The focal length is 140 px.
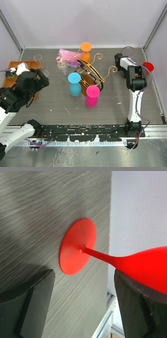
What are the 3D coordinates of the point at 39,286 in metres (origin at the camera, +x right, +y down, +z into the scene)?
(-0.034, 0.024, 0.108)

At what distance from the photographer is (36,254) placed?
12.3cm

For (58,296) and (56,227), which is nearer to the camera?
(56,227)

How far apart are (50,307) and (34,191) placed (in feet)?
0.43

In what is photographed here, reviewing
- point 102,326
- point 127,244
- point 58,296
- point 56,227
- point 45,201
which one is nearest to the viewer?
point 45,201

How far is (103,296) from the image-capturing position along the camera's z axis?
0.39 metres

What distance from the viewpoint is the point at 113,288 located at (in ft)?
1.59

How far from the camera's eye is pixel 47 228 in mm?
123

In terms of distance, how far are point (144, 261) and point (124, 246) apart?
0.698ft

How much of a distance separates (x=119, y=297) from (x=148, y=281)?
1.26 inches

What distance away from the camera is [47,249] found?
0.13 m

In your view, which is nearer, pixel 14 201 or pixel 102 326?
pixel 14 201

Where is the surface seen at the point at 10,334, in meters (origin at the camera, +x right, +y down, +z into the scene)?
(-0.037, 0.041, 0.071)

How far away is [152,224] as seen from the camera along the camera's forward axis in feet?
0.85

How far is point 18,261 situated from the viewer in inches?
4.33

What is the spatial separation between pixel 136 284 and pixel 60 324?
158 millimetres

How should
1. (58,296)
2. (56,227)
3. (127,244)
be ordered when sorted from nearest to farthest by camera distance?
(56,227)
(58,296)
(127,244)

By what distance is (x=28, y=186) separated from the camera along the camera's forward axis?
0.10m

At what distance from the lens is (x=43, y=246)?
0.13 meters

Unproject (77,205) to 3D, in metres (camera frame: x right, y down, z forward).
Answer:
(-0.006, -0.050, 0.148)

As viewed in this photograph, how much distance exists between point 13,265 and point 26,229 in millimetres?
28

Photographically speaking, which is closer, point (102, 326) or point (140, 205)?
point (140, 205)

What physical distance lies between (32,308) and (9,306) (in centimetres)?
3.0
